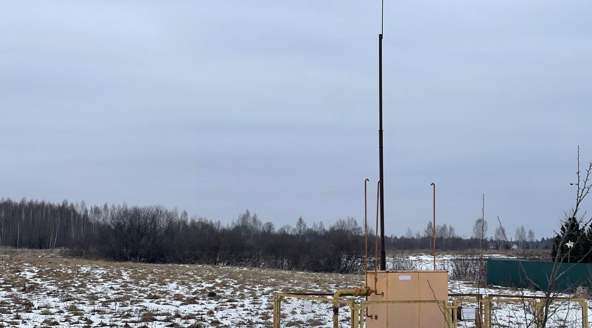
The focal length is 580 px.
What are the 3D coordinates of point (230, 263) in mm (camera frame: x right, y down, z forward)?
(-6074, 9207, 54156)

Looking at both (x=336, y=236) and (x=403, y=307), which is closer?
(x=403, y=307)

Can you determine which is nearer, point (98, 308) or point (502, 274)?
point (98, 308)

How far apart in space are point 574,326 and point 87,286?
53.8 feet

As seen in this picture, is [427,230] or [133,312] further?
[427,230]

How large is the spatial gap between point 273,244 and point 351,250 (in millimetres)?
9286

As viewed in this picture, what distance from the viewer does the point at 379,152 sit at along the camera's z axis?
1098 centimetres

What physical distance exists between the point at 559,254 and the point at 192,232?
2369 inches

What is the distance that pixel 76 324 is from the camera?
44.0 feet

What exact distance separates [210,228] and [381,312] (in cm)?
5422

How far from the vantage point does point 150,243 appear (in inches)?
2192

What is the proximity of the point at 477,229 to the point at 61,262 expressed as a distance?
3223cm

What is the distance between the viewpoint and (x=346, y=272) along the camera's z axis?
4806cm

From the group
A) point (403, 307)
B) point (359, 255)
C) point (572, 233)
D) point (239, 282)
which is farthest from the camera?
point (359, 255)

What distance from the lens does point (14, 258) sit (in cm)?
3447

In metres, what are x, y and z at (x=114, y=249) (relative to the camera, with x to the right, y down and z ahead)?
(-17.35, 8.18, 55.62)

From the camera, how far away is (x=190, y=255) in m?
55.1

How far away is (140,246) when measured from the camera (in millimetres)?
55625

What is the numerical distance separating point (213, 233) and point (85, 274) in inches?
1231

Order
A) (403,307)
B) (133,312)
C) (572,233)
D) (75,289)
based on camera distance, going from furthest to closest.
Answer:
(75,289) > (133,312) > (403,307) > (572,233)

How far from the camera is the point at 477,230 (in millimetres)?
4680

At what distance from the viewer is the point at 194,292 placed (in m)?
21.0

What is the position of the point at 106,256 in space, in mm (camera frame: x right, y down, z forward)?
(-18027, 8761, 55406)
